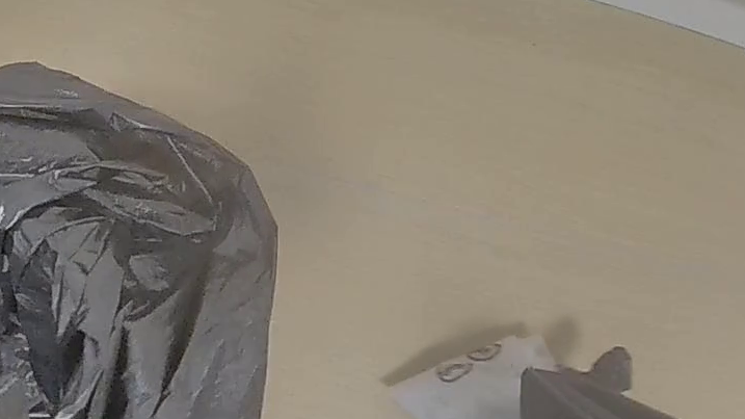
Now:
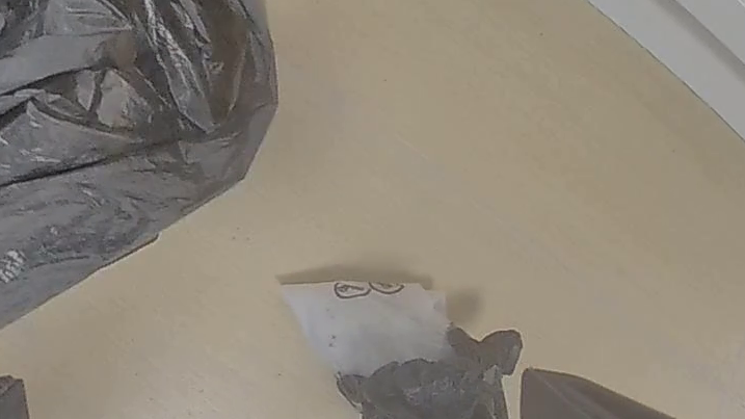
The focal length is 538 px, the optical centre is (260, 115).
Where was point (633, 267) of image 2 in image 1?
[704, 226]
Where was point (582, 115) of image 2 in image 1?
[601, 105]
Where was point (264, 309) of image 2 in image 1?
[378, 413]
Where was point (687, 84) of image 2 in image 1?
[685, 27]
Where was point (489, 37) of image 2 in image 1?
[488, 69]
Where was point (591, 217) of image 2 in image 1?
[647, 197]
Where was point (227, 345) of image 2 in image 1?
out of view
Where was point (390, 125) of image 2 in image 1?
[429, 194]
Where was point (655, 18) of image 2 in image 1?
out of view
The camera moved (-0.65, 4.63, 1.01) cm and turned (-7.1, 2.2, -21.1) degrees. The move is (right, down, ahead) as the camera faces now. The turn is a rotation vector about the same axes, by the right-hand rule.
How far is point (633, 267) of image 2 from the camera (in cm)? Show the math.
Match in image 1: (704, 226)
Lens distortion: too large to triangulate
Estimated depth ~ 41.5 cm
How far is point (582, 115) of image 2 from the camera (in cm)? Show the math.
Match in image 1: (601, 105)
Lens distortion: too large to triangulate
Estimated depth ~ 45.8 cm
